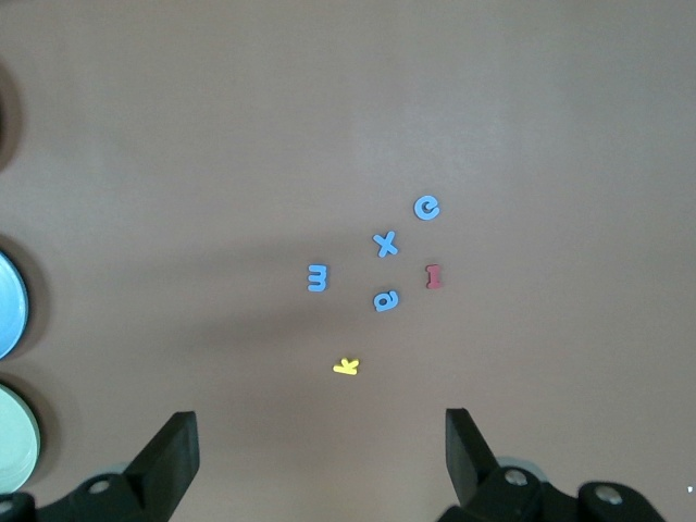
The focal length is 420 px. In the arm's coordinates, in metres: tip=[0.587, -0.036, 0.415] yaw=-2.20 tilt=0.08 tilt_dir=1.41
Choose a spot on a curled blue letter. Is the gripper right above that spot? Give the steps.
Curled blue letter: pixel (385, 301)
Going straight down, the gripper lands at: (360, 260)
Error right in the picture ≈ 0.035 m
Error up in the picture ≈ -0.058 m
Picture right, in the arm's axes = (cos(yaw), sin(yaw)) = (cos(-2.20), sin(-2.20)) = (-0.589, -0.808)
Picture up, in the arm's axes = (-sin(yaw), cos(yaw)) = (0.808, -0.589)
Move = error right × picture right + error up × picture up = 0.035 × (-0.589, -0.808) + (-0.058) × (0.808, -0.589) = (-0.067, 0.006) m
Goal = tip + move = (0.587, -0.036) + (-0.067, 0.006) = (0.520, -0.030) m
Length of the move = √((-0.067)² + 0.006²) = 0.067 m
Lined up (within 0.02 m)? 0.067 ≥ 0.02, so no
